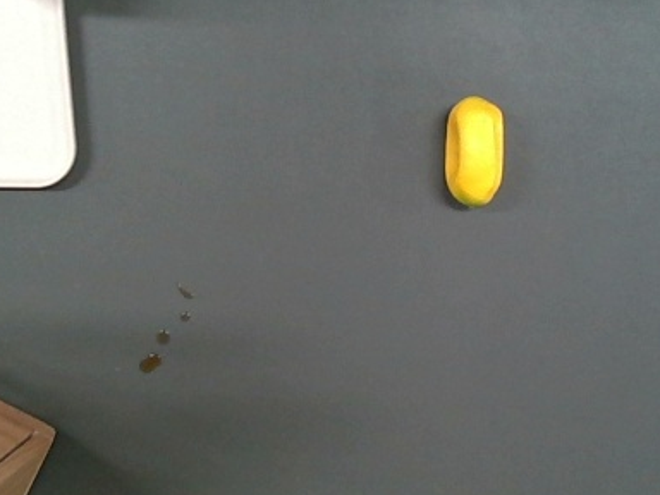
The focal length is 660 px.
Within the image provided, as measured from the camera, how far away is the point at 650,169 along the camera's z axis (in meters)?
0.54

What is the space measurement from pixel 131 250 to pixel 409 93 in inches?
10.45

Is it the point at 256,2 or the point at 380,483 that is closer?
the point at 256,2

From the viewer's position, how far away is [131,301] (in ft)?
1.90

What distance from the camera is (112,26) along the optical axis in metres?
0.55

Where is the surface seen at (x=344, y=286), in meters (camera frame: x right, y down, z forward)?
(0.013, 0.034, 0.565)

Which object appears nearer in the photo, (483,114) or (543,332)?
(483,114)

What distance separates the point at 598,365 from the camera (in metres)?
0.56

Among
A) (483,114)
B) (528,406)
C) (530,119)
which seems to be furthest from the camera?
(528,406)

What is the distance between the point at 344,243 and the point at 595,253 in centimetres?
21.2

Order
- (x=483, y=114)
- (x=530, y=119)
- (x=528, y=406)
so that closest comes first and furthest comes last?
(x=483, y=114) < (x=530, y=119) < (x=528, y=406)

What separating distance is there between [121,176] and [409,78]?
24.9cm

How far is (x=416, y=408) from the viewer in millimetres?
578

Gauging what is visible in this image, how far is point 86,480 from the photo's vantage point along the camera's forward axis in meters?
0.61

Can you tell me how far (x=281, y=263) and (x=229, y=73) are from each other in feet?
0.52

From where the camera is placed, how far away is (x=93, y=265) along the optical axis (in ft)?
1.89

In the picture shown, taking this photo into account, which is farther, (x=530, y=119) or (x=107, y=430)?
(x=107, y=430)

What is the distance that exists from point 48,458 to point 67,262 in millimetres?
186

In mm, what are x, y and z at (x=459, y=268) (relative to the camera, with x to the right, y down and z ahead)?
(110, 19, 557)

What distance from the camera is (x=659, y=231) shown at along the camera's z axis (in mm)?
542

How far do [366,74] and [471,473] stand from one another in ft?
1.18

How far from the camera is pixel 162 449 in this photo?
598 millimetres

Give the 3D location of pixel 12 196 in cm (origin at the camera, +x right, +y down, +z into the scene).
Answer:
(-26.3, -4.1, 57.0)
